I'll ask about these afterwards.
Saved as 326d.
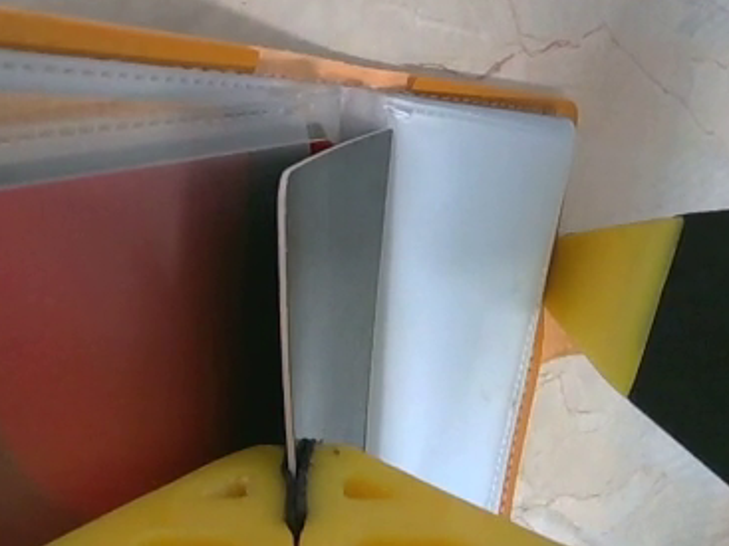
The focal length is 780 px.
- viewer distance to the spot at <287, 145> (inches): 4.3
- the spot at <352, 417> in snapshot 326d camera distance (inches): 5.1
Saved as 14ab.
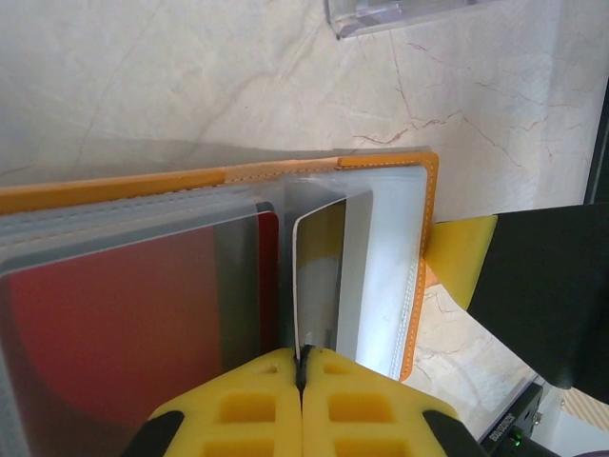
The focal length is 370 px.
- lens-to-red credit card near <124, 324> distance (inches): 3.1
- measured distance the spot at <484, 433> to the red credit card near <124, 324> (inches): 13.4
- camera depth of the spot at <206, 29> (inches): 3.1
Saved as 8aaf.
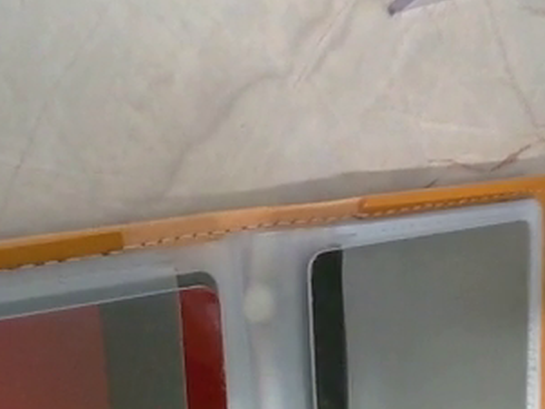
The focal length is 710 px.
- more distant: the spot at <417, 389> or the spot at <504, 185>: spot at <504, 185>
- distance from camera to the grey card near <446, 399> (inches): 5.2
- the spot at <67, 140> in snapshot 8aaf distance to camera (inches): 4.2
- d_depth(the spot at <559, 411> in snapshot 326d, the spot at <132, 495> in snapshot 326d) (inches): 4.5
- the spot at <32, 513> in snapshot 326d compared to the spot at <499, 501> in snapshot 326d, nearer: spot at <32, 513> in snapshot 326d
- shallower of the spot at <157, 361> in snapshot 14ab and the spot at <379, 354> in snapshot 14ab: spot at <157, 361> in snapshot 14ab
